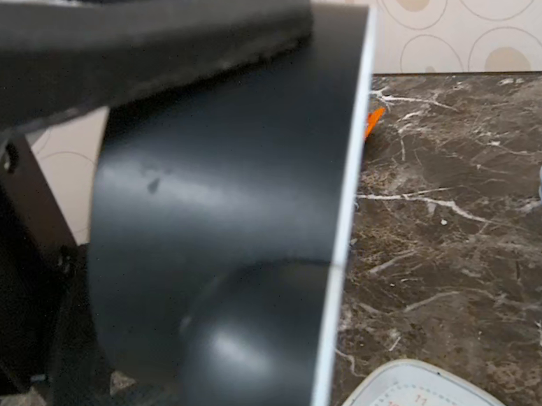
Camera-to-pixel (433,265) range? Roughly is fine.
0.37 meters

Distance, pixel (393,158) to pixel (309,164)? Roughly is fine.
0.46 meters

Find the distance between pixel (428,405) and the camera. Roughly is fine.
0.26 meters

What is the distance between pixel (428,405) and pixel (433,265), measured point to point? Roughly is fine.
0.14 meters

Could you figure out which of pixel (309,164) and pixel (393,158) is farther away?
Pixel (393,158)

